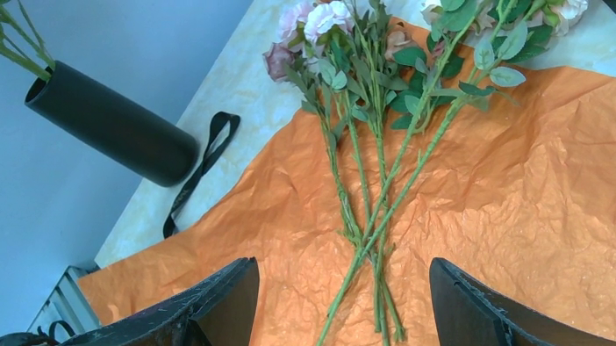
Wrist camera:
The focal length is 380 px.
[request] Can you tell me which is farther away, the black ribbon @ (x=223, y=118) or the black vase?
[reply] The black ribbon
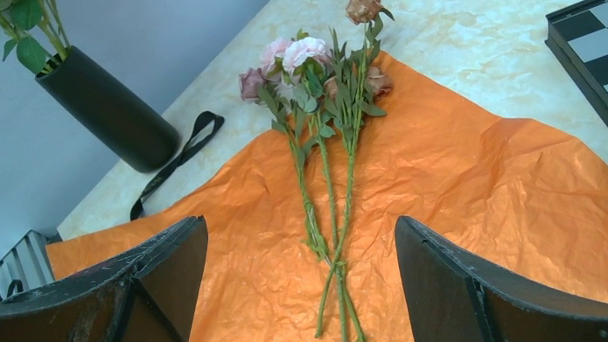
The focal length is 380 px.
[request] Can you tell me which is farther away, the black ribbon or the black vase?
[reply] The black ribbon
